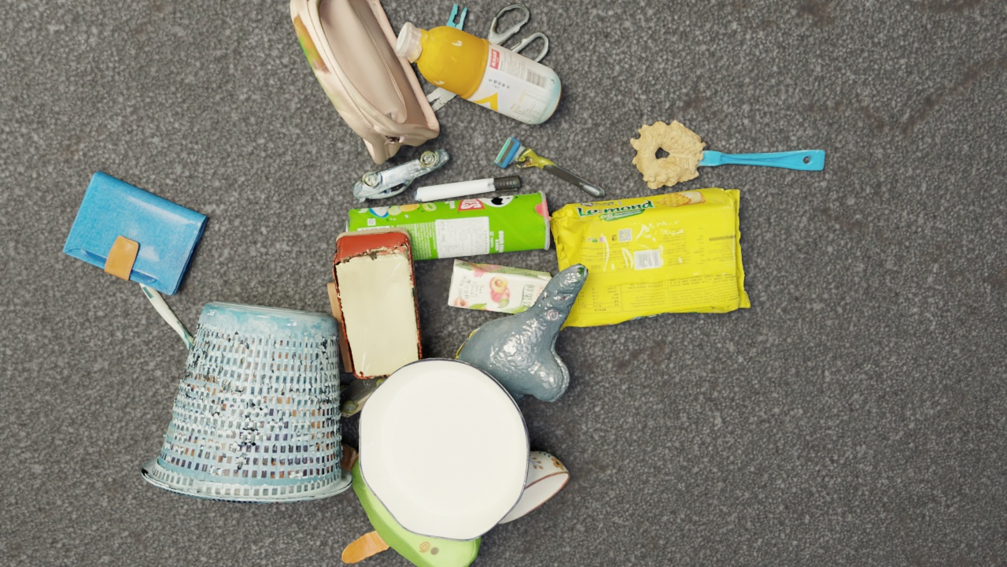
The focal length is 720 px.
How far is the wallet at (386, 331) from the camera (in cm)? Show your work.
Opposite edges: (327, 284), (420, 357)
Physical span across the view ~ 14.7 cm
Span in the image = sqrt((420 - 327)**2 + (357 - 284)**2) = 118 px
Distance from the camera = focal length * physical span / span in the image = 720 * 14.7 / 118 = 89.7 cm
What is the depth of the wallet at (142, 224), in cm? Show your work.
Opposite edges: (78, 210), (191, 257)
Physical span across the view ~ 14.3 cm
Span in the image = sqrt((191 - 78)**2 + (257 - 210)**2) = 122 px
Distance from the camera = focal length * physical span / span in the image = 720 * 14.3 / 122 = 84.4 cm
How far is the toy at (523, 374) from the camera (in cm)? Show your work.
Opposite edges: (547, 283), (525, 514)
Physical span across the view ~ 27.9 cm
Span in the image = sqrt((547 - 525)**2 + (514 - 283)**2) = 232 px
Distance from the camera = focal length * physical span / span in the image = 720 * 27.9 / 232 = 86.6 cm
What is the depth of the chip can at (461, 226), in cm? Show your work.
Opposite edges: (348, 230), (549, 213)
Physical span across the view ~ 24.1 cm
Span in the image = sqrt((549 - 348)**2 + (230 - 213)**2) = 202 px
Distance from the camera = focal length * physical span / span in the image = 720 * 24.1 / 202 = 85.9 cm
